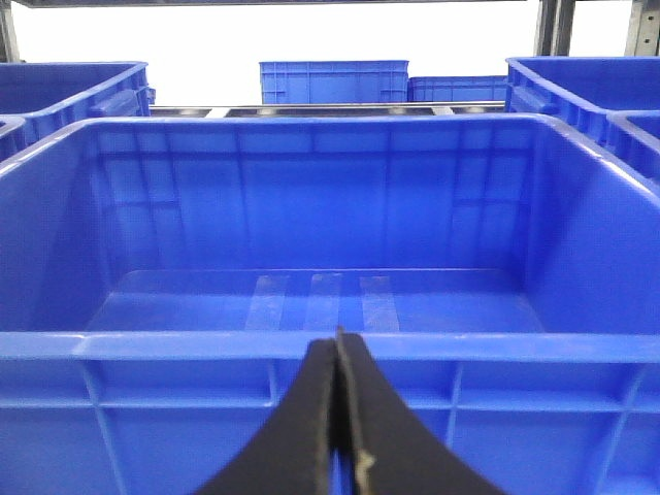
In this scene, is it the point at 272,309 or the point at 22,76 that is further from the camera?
the point at 22,76

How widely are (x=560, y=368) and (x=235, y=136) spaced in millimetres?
344

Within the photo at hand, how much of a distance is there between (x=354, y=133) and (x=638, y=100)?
1.609ft

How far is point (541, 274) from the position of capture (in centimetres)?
42.6

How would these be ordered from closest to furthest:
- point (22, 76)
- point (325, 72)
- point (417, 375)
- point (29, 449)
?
1. point (417, 375)
2. point (29, 449)
3. point (22, 76)
4. point (325, 72)

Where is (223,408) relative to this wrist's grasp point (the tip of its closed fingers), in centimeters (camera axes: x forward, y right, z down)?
(7.5, -4.3, 3.3)

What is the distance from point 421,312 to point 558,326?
10.8 cm

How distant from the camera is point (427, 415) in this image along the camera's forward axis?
196 mm

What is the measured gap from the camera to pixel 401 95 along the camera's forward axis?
129.3cm

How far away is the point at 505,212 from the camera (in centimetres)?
46.9

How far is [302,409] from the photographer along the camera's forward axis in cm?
8.3

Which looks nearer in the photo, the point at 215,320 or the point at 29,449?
the point at 29,449

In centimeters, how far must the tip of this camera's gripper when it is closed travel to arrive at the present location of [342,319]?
32.1

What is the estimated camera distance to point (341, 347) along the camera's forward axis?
4.18 inches

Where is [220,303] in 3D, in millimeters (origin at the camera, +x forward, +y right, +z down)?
(462, -104, 61)

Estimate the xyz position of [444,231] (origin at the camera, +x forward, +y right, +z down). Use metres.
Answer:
(0.480, 0.105, -0.005)

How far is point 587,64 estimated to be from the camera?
689mm

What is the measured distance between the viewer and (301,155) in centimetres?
45.3

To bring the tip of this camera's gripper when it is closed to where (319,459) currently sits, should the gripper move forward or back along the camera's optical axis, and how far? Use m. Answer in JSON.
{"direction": "back", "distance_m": 0.048}

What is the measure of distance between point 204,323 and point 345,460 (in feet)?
1.18

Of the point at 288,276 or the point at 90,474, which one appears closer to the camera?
the point at 90,474

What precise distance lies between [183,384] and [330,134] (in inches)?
11.70

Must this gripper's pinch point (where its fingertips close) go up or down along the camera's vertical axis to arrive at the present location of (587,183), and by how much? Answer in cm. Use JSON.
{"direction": "up", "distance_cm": 6.9}

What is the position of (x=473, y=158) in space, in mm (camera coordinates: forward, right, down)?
(448, 124, -69)

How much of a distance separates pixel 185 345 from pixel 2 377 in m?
0.07

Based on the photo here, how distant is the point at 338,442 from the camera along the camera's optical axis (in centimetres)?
10.0

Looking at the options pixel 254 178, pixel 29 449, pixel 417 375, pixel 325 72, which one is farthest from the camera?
pixel 325 72
